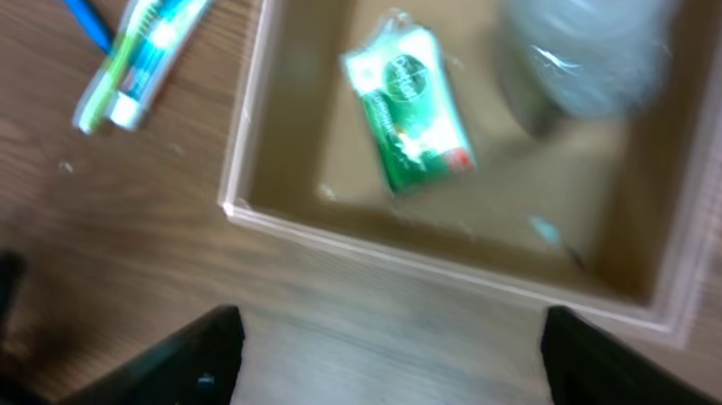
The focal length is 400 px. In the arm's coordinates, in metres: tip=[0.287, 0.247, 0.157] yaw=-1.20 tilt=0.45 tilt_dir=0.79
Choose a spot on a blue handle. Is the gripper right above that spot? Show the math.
Blue handle: at (82, 9)
Spot straight below the gripper: (436, 232)
Error right in the image ~ -0.268 m
Error up in the image ~ 0.162 m
Image right, in the arm's axes = (cos(yaw), sin(yaw)) = (cos(-1.20), sin(-1.20)) = (0.362, -0.932)
Image up, in the arm's axes = (-sin(yaw), cos(yaw)) = (0.932, 0.362)
Move = error right * image right + error up * image up = -0.268 * (0.362, -0.932) + 0.162 * (0.932, 0.362) = (0.054, 0.308) m
New position = tip + move = (0.287, 0.247) + (0.054, 0.308) = (0.341, 0.555) m
Distance to move = sqrt(0.054**2 + 0.308**2) = 0.313 m
Lined up (within 0.02 m)? 0.313 >= 0.02, so no
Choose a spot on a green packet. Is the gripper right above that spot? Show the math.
Green packet: at (393, 69)
Spot straight below the gripper: (436, 232)
Error right in the image ~ -0.028 m
Error up in the image ~ 0.105 m
Image right, in the arm's axes = (cos(yaw), sin(yaw)) = (cos(-1.20), sin(-1.20)) = (0.362, -0.932)
Image up, in the arm's axes = (-sin(yaw), cos(yaw)) = (0.932, 0.362)
Move = error right * image right + error up * image up = -0.028 * (0.362, -0.932) + 0.105 * (0.932, 0.362) = (0.088, 0.064) m
New position = tip + move = (0.287, 0.247) + (0.088, 0.064) = (0.375, 0.311) m
Distance to move = sqrt(0.088**2 + 0.064**2) = 0.109 m
Lined up (within 0.02 m)? 0.109 >= 0.02, so no
